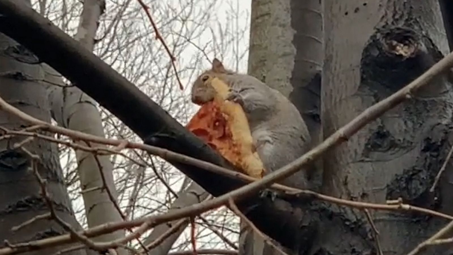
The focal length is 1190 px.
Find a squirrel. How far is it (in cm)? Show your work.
Position in the image: (262, 118)
Edge pixels: (212, 61), (308, 174)
Span in the image = √((308 - 212)² + (174 - 61)²) = 148 px
Physical span ≈ 23.0 cm
Depth = focal length × physical span / span in the image = 1190 × 23.0 / 148 = 184.9 cm
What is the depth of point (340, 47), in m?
1.76
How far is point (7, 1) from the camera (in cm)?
150.4
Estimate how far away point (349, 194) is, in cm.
166.5
